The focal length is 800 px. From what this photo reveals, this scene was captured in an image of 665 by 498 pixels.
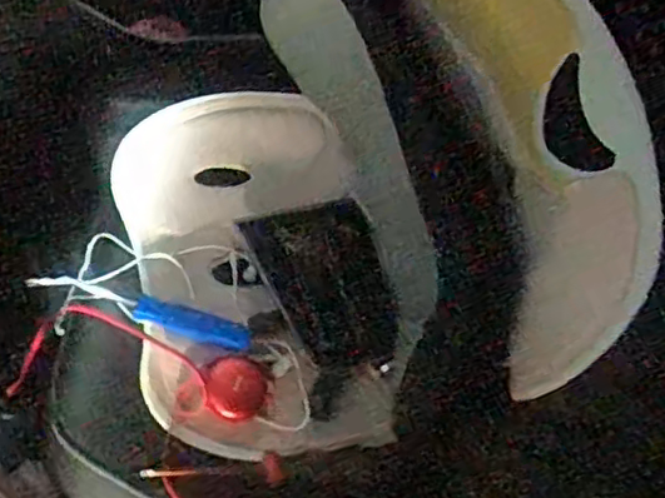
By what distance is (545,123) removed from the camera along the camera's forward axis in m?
0.566

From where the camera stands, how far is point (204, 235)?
27.82 inches

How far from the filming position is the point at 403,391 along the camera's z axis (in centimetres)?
62.3

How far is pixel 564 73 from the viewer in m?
0.540

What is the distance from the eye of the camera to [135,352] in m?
0.647

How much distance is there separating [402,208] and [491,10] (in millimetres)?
158

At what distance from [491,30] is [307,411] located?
1.095ft

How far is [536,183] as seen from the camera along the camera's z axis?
1.905 ft

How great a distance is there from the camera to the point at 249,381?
2.115 ft

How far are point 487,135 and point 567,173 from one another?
8.4cm

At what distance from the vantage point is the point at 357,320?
2.160ft

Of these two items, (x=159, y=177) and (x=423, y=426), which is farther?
(x=159, y=177)

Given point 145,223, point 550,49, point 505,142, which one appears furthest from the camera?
point 145,223

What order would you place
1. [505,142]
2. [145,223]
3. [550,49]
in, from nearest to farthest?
1. [550,49]
2. [505,142]
3. [145,223]

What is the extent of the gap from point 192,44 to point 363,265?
1.107 ft

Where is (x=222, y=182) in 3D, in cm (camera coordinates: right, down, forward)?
(-10.2, -6.2, 73.3)

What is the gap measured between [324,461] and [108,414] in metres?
0.176

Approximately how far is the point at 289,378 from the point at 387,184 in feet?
0.613

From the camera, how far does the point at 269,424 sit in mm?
654

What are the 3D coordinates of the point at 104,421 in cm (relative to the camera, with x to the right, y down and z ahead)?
(-18.1, 13.7, 62.9)

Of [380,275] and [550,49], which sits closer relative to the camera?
[550,49]

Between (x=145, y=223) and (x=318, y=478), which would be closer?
(x=318, y=478)

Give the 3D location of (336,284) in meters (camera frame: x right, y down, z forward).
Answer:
(0.003, 0.030, 0.672)
